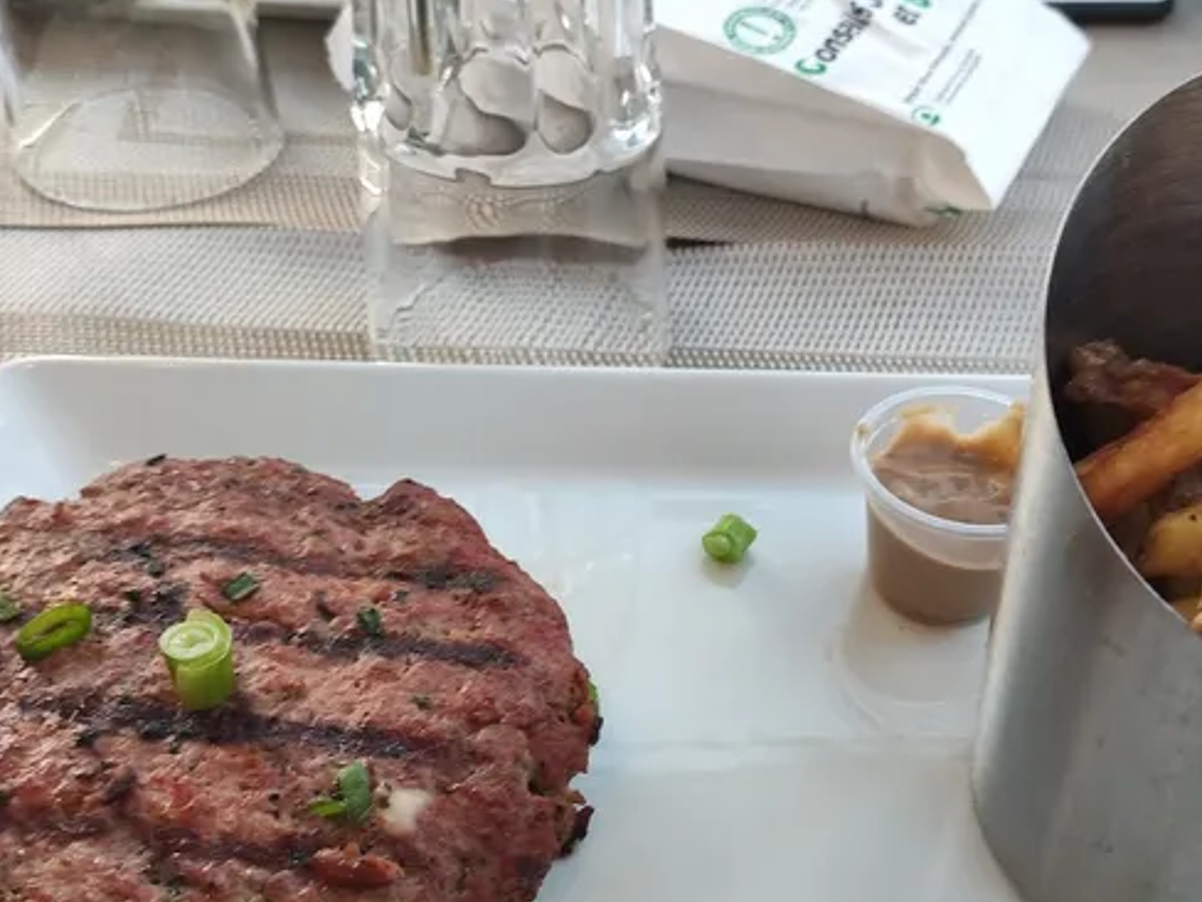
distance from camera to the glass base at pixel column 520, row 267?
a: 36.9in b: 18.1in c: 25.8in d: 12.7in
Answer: b
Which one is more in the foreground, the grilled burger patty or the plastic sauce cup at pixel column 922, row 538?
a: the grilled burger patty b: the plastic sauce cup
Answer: a
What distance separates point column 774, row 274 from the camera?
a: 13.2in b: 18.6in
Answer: b
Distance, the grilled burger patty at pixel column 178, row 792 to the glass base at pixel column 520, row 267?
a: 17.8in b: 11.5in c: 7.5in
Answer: c
